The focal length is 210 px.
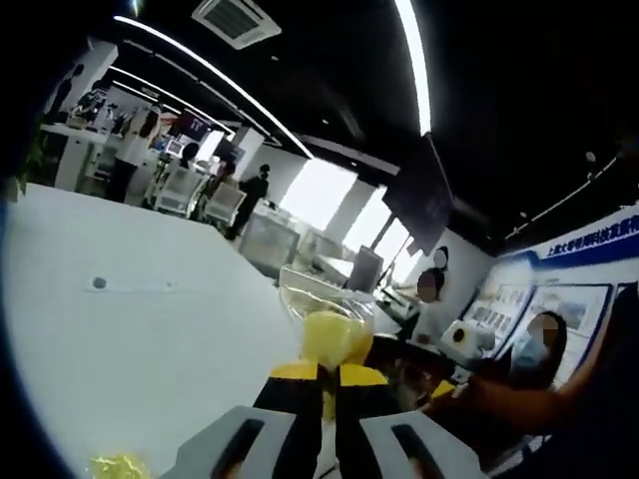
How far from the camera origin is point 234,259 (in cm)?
81.3

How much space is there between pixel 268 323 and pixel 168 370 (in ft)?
1.144

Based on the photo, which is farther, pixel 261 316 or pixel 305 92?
pixel 305 92

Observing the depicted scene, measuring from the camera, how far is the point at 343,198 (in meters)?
4.352

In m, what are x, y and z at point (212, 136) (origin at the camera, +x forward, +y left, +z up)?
(4.478, 3.289, 3.437)

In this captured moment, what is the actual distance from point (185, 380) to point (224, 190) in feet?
8.298

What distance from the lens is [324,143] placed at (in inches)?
147.37

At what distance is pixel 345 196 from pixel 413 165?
12.547ft

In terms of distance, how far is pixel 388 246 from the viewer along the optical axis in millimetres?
3605

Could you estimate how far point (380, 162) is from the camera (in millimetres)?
3374

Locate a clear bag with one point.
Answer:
(329, 334)

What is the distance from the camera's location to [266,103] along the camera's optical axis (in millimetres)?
3040

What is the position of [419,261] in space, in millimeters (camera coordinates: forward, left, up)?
(3584, -1615, -45)

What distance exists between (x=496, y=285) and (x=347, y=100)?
3375 millimetres

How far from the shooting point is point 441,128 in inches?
69.32

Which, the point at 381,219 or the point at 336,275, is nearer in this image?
the point at 336,275

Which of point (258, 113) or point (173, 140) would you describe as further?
point (258, 113)

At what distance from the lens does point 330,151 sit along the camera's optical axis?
4120 mm
